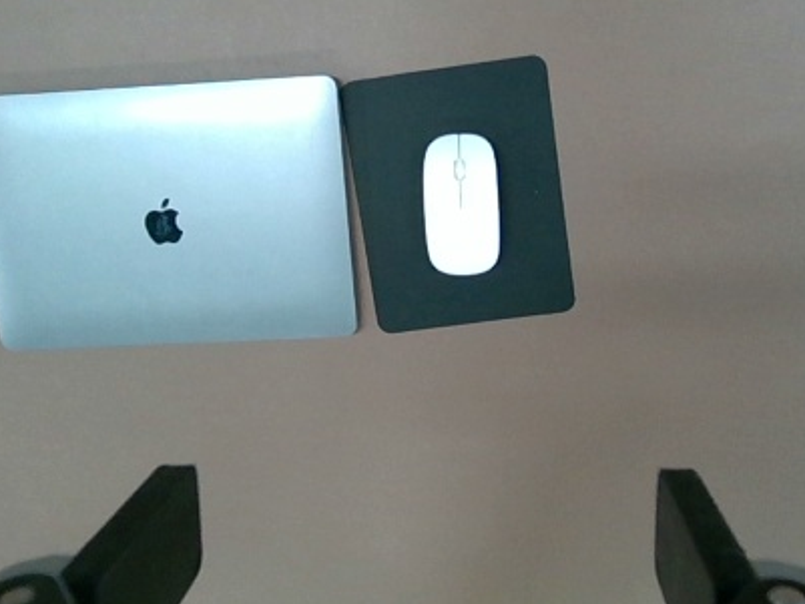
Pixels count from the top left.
(1) If I put my fingers on the left side of the white mouse, from the camera's view, are they between the white mouse and the silver laptop?
Solution: Yes.
(2) Is the arm more likely to bump nearby things while moving the white mouse than while moving the silver laptop?
Solution: No.
(3) To grab the silver laptop from the side while staying clear of the white mouse, approach from its right or left side, camera's view?
Solution: Left.
(4) If you resized a life-size image of the white mouse to match the actual dimensions of the silver laptop, would you be enlarging it?
Solution: Yes.
